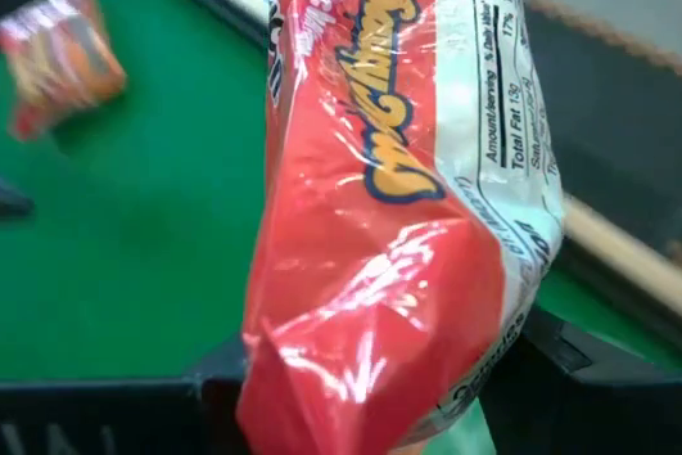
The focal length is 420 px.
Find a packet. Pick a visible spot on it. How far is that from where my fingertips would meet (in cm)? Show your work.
Where the fingertips would meet: at (403, 295), depth ≈ 10.9 cm
Packet: at (410, 234), depth ≈ 6.2 cm
Forward = object depth - fingertip depth = 6.2 - 10.9 = -4.7 cm
Right of the fingertips ≈ -0.4 cm
Down from the fingertips ≈ -1.7 cm
Distance = √(forward² + right² + down²) = √((-4.7)² + (-0.4)² + (-1.7)²) = 5.0 cm
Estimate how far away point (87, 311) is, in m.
0.36
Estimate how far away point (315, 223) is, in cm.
6.4
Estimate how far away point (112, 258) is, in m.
0.36
